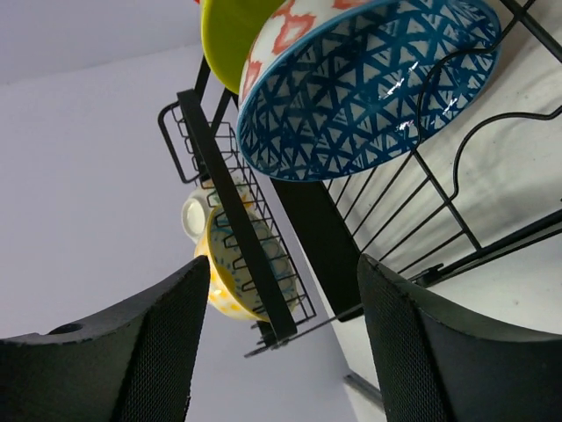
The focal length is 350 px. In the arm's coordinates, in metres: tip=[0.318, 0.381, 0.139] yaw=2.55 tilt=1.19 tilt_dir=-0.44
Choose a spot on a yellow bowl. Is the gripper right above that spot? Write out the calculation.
Yellow bowl: pixel (233, 294)
Spot straight below the gripper: (505, 175)
Error right in the picture ≈ -0.041 m
Error up in the picture ≈ -0.127 m
Picture right, in the arm's axes = (cos(yaw), sin(yaw)) = (cos(2.55), sin(2.55)) = (-0.830, 0.558)
Picture up, in the arm's axes = (-sin(yaw), cos(yaw)) = (-0.558, -0.830)
Move = error right × picture right + error up × picture up = -0.041 × (-0.830, 0.558) + (-0.127) × (-0.558, -0.830) = (0.105, 0.083) m
Goal = tip + move = (0.318, 0.381) + (0.105, 0.083) = (0.423, 0.464) m
Length of the move = √(0.105² + 0.083²) = 0.134 m
Lined up (within 0.02 m)? 0.134 ≥ 0.02, so no
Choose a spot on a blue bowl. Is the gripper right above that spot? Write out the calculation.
Blue bowl: pixel (328, 113)
Spot straight below the gripper: (505, 175)
Error right in the picture ≈ -0.074 m
Error up in the picture ≈ 0.001 m
Picture right, in the arm's axes = (cos(yaw), sin(yaw)) = (cos(2.55), sin(2.55)) = (-0.830, 0.558)
Picture up, in the arm's axes = (-sin(yaw), cos(yaw)) = (-0.558, -0.830)
Move = error right × picture right + error up × picture up = -0.074 × (-0.830, 0.558) + 0.001 × (-0.558, -0.830) = (0.061, -0.042) m
Goal = tip + move = (0.318, 0.381) + (0.061, -0.042) = (0.379, 0.339) m
Length of the move = √(0.061² + (-0.042)²) = 0.074 m
Lined up (within 0.02 m)? 0.074 ≥ 0.02, so no
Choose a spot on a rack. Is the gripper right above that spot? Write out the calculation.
Rack: pixel (332, 251)
Spot straight below the gripper: (505, 175)
Error right in the picture ≈ -0.055 m
Error up in the picture ≈ -0.146 m
Picture right, in the arm's axes = (cos(yaw), sin(yaw)) = (cos(2.55), sin(2.55)) = (-0.830, 0.558)
Picture up, in the arm's axes = (-sin(yaw), cos(yaw)) = (-0.558, -0.830)
Move = error right × picture right + error up × picture up = -0.055 × (-0.830, 0.558) + (-0.146) × (-0.558, -0.830) = (0.127, 0.090) m
Goal = tip + move = (0.318, 0.381) + (0.127, 0.090) = (0.445, 0.471) m
Length of the move = √(0.127² + 0.090²) = 0.156 m
Lined up (within 0.02 m)? 0.156 ≥ 0.02, so no
